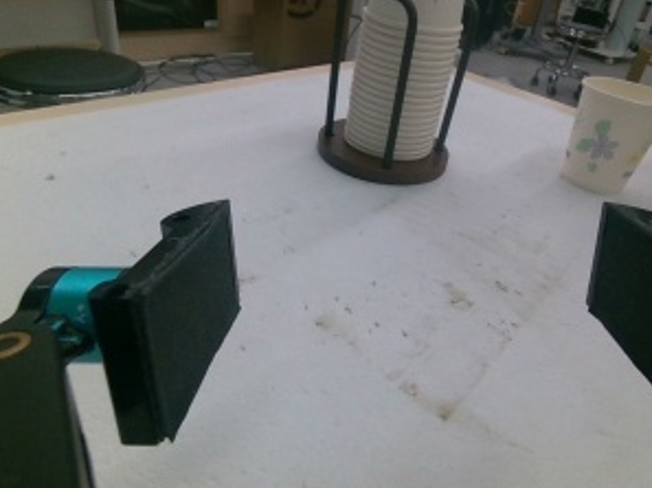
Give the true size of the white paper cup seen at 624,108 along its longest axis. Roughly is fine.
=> 10 cm
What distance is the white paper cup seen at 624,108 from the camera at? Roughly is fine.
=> 35 cm
